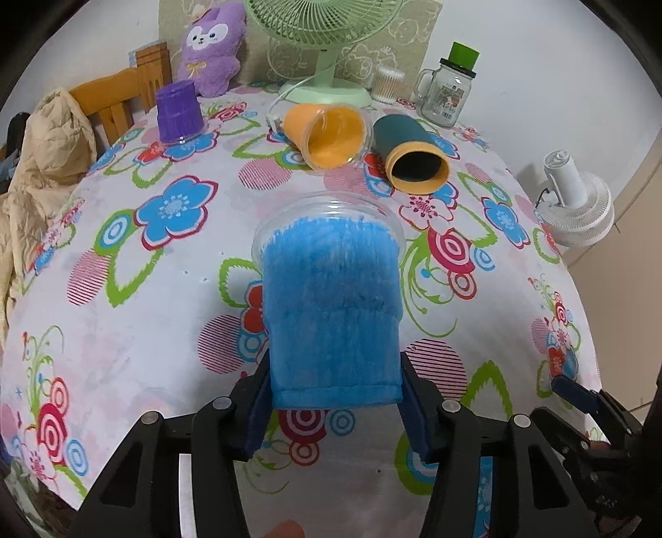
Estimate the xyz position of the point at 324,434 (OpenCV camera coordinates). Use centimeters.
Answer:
(-0.5, 8.3, 12.8)

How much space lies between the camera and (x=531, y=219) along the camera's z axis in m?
0.286

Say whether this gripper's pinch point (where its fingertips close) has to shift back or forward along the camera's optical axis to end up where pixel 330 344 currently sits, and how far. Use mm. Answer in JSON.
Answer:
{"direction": "back", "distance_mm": 47}

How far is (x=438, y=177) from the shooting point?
23.6cm

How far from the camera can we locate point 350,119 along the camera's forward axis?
21.7 centimetres

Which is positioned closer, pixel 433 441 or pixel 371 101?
pixel 433 441

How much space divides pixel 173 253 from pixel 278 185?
0.113m

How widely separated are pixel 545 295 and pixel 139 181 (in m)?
0.476

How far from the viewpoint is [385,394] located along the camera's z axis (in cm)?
8.3

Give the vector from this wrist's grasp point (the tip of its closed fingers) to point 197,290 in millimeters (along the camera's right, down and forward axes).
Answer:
(-94, -34, 28)

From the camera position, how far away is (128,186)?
200 millimetres

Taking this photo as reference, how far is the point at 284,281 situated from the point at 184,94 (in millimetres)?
303

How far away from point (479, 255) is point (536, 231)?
0.167 meters

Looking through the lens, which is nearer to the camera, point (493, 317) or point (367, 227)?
point (367, 227)

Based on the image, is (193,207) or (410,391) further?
(193,207)

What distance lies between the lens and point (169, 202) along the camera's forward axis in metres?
0.195

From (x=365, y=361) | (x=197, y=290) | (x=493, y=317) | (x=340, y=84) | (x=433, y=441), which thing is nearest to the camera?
(x=433, y=441)

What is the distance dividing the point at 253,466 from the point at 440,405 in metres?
0.107

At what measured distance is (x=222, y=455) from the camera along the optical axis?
0.053 m

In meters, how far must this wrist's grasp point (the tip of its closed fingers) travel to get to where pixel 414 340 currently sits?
0.065

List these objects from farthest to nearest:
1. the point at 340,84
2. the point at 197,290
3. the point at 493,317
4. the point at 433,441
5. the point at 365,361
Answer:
the point at 340,84 → the point at 493,317 → the point at 197,290 → the point at 365,361 → the point at 433,441

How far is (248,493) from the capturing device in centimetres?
10.2

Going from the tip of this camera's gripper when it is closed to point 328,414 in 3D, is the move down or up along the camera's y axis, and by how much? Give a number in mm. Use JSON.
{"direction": "down", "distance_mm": 38}

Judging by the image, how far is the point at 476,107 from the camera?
0.448 metres

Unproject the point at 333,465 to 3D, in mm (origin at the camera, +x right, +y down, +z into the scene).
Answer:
(0, 100, 119)

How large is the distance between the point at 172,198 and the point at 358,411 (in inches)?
9.47

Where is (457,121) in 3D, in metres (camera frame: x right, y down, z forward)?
(0.288, -0.388, 0.445)
